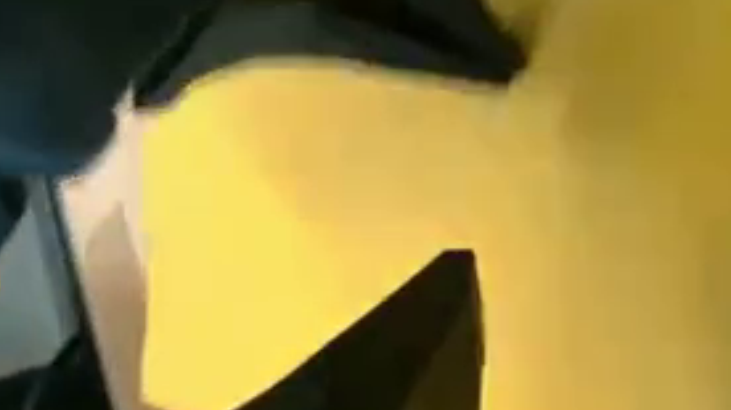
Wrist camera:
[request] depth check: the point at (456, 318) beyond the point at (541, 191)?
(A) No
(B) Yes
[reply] (A)
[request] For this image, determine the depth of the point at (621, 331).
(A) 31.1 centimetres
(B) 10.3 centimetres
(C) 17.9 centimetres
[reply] (C)
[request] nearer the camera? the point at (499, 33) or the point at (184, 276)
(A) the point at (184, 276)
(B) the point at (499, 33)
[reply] (B)
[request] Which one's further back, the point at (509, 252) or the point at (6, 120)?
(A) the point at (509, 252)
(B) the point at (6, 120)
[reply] (A)
